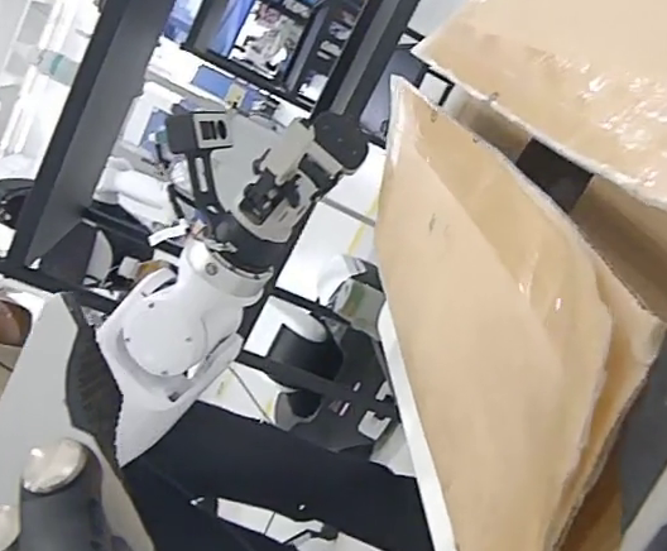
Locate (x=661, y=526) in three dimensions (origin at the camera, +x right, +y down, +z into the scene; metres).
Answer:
(0.039, 0.030, 0.070)

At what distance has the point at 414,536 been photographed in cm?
110.9

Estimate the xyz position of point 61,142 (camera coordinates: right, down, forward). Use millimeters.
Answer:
(-345, -165, 812)

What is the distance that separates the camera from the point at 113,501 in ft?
0.276

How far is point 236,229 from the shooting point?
1.703ft

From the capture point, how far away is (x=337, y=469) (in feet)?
3.526

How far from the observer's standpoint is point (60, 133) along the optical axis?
0.808 meters

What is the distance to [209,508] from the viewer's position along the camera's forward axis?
96.8cm

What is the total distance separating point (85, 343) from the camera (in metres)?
0.112

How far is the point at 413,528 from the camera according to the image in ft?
3.629

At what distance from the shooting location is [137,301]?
0.573 metres

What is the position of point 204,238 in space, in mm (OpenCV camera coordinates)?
(-109, -28, 538)
